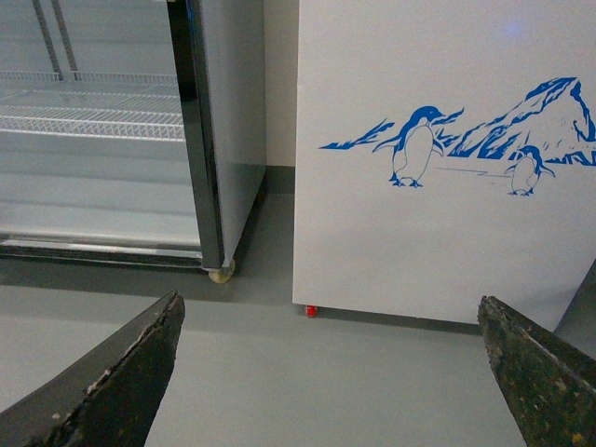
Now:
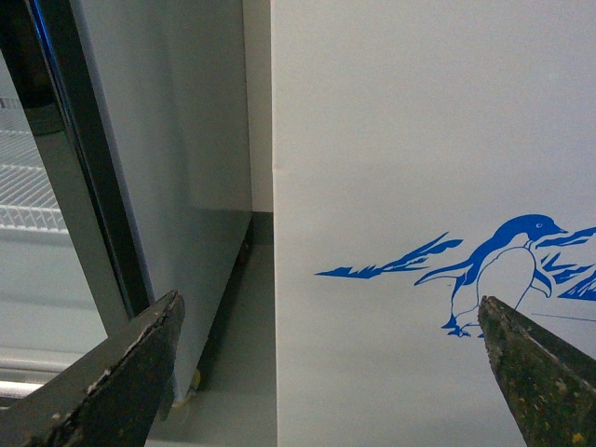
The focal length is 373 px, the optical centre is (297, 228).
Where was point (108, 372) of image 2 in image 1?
on the gripper
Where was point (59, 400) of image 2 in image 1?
on the gripper
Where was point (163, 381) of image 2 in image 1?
on the gripper
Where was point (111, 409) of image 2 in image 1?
on the gripper
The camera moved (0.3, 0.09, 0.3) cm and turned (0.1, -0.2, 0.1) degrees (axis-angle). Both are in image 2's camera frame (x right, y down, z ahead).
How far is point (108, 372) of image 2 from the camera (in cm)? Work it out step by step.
Match in image 1: it moves with the camera, so can't triangulate
Estimated depth ≈ 6.8 cm
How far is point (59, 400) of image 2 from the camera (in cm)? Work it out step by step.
Match in image 1: it moves with the camera, so can't triangulate
Estimated depth ≈ 6.2 cm
